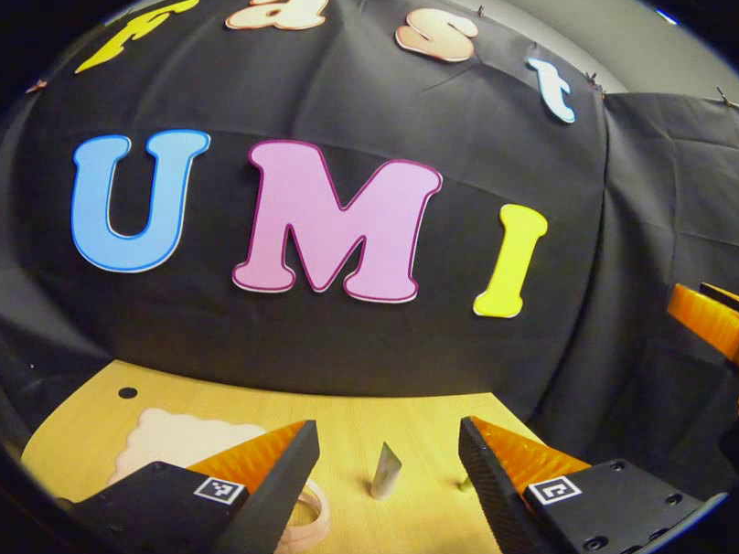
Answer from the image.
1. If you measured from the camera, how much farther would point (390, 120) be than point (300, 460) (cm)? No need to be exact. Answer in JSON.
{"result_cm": 28}
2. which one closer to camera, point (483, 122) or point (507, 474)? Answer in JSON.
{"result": "point (507, 474)"}
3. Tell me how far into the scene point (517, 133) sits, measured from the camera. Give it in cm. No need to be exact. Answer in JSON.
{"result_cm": 44}
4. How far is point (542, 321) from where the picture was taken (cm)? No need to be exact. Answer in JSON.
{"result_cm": 56}
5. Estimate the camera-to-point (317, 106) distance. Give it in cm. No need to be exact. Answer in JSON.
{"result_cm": 36}
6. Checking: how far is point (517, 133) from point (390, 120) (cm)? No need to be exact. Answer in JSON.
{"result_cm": 26}
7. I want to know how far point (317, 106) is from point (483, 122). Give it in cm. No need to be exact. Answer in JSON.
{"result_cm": 28}
